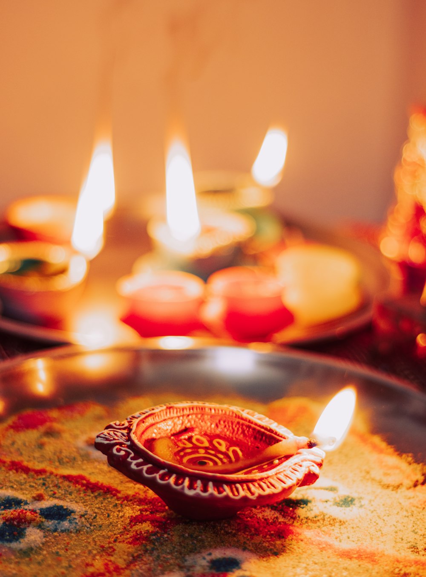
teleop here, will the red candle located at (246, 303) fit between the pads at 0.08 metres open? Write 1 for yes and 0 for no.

1

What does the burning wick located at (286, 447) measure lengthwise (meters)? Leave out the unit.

0.057

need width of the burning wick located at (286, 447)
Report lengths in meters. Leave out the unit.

0.005

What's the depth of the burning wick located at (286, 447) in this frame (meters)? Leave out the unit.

0.269

